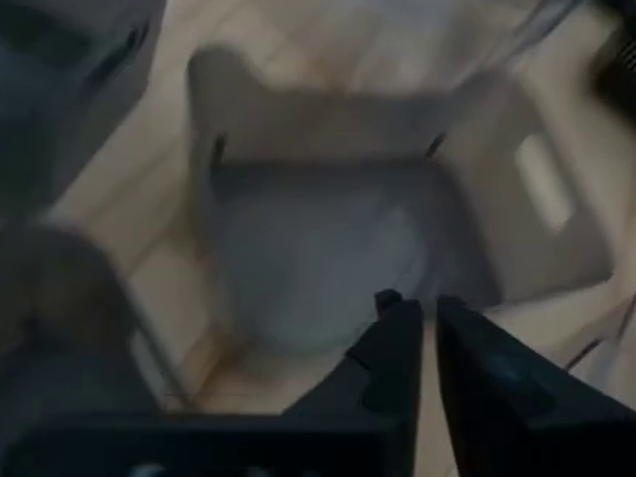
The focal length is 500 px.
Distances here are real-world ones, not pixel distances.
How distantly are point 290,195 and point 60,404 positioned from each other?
14.8 cm

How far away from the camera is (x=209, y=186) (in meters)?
0.276

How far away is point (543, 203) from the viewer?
0.349m

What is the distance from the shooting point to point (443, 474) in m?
0.247

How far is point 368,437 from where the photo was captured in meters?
0.033

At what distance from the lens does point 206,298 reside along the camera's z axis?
0.250 metres

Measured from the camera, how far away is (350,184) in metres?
0.308

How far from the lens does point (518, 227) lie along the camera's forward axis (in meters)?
0.327

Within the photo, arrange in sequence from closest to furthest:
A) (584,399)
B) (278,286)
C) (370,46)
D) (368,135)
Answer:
(584,399)
(278,286)
(368,135)
(370,46)

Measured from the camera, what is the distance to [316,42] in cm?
35.2

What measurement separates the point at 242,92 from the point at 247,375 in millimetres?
134

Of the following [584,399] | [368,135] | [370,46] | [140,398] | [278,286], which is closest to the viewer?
[584,399]

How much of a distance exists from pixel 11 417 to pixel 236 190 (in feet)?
0.461

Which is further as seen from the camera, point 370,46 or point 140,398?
point 370,46

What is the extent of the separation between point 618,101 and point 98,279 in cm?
47.6

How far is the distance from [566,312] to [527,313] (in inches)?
1.35

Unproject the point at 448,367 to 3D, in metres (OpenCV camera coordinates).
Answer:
(0.023, 0.023, 0.087)

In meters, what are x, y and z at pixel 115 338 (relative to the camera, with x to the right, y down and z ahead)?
(-0.085, 0.042, 0.225)

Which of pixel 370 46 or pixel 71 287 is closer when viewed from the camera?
pixel 71 287

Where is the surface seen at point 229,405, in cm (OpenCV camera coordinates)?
(-3.9, 7.6, 23.2)

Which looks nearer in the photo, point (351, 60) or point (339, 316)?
point (339, 316)

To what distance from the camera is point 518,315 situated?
307 millimetres

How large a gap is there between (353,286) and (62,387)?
14.2 cm
